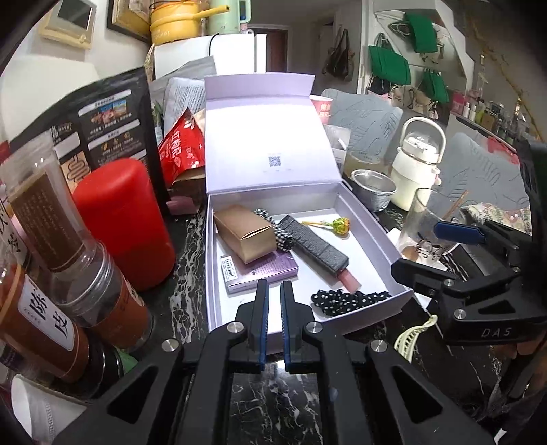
What's the camera depth reading for pixel (146, 90)? Reply in plain English.
The depth at pixel (146, 90) is 21.9cm.
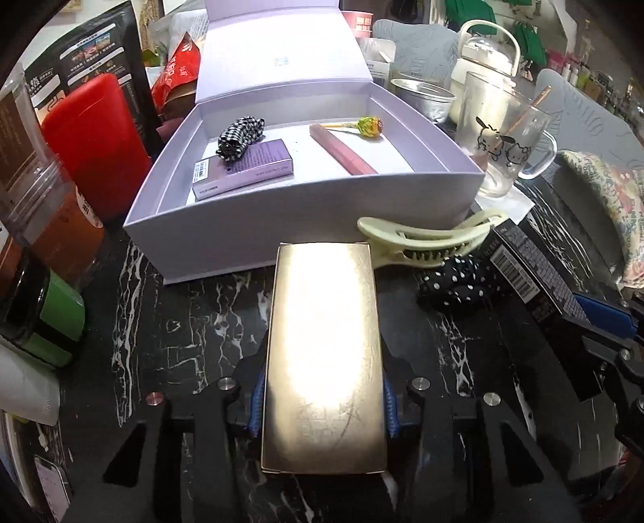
What's the camera depth reading for pixel (349, 351)? Reply in plain English.
The depth at pixel (349, 351) is 8.8cm.
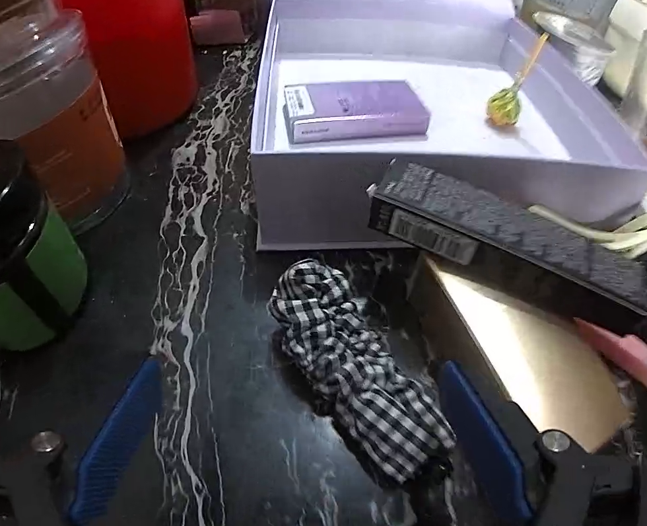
What's the camera depth reading for pixel (406, 334)? Reply in plain English.
The depth at pixel (406, 334) is 17.4cm.
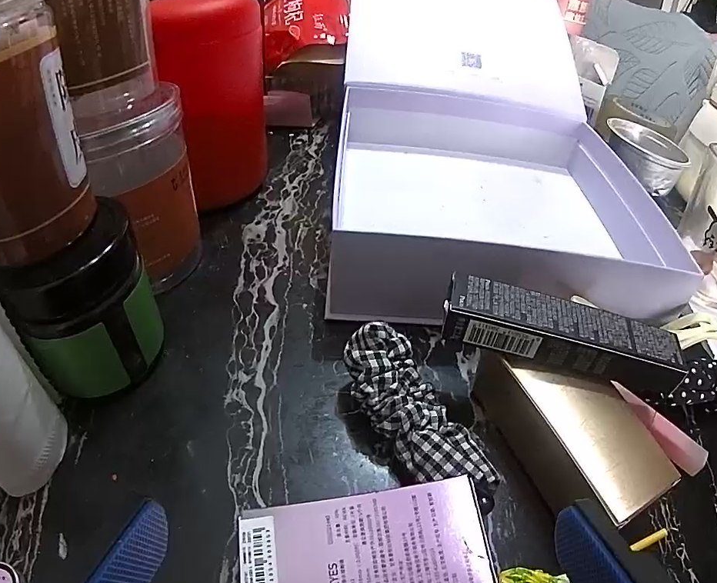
What's the camera depth reading for pixel (603, 274)? Reply in plain English.
The depth at pixel (603, 274) is 23.1cm.
